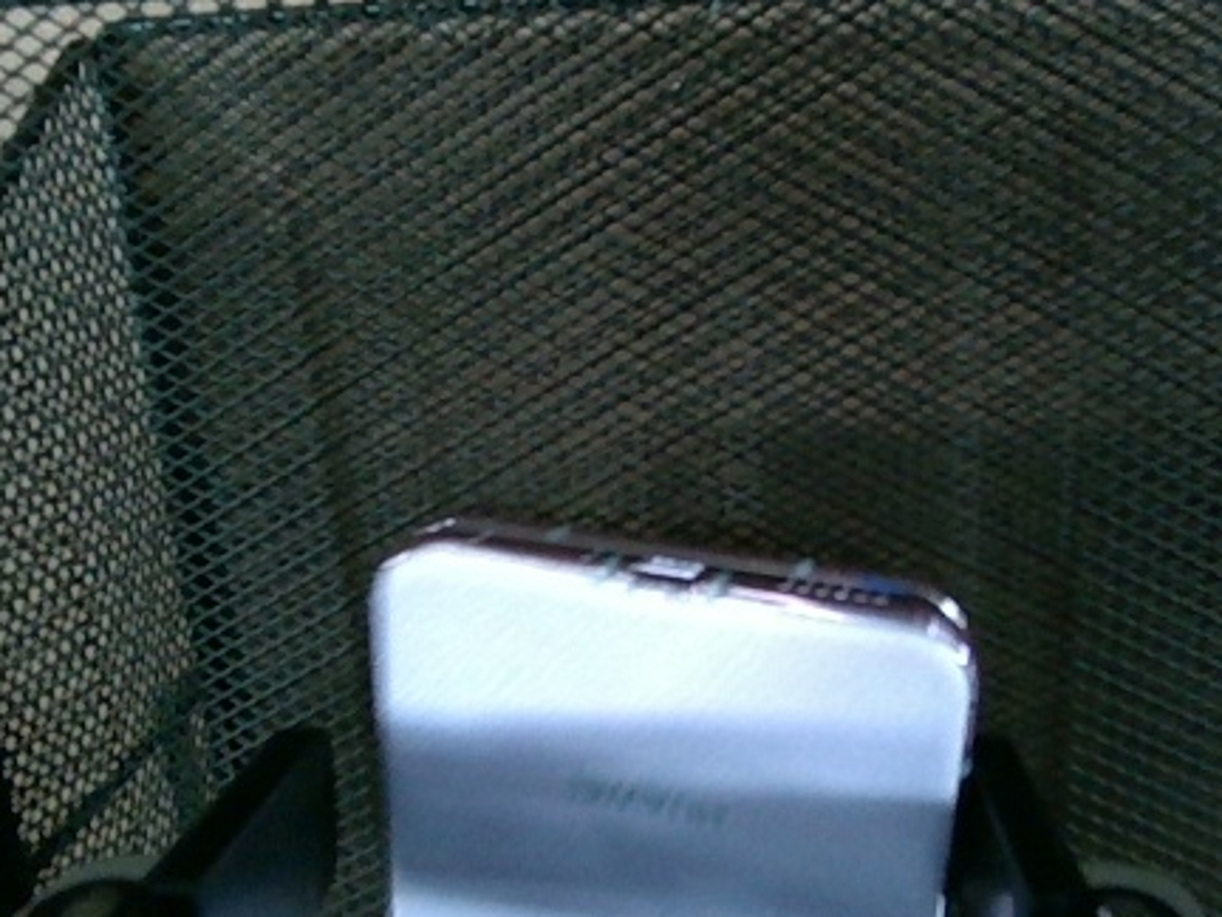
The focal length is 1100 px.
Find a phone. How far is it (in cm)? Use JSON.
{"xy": [663, 802], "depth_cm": 13.1}
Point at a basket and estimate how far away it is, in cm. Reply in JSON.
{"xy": [748, 193], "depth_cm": 20.0}
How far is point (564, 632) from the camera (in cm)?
12.8
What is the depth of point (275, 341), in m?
0.213
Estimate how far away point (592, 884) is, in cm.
13.5
